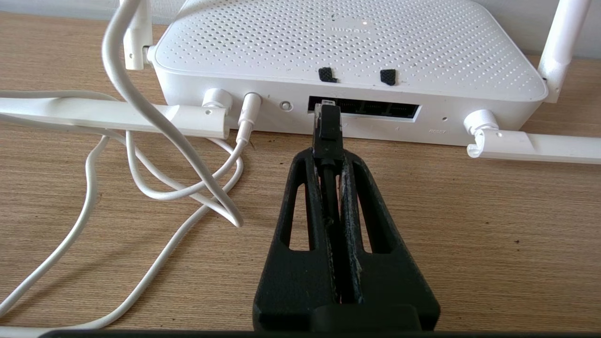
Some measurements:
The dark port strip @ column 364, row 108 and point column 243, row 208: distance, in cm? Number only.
8.2

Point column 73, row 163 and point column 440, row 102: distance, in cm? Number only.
18.9

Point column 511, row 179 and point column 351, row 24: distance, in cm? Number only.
12.7

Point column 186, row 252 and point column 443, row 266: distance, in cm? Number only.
11.2

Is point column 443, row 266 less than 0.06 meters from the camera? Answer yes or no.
No.

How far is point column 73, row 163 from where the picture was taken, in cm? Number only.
15.6

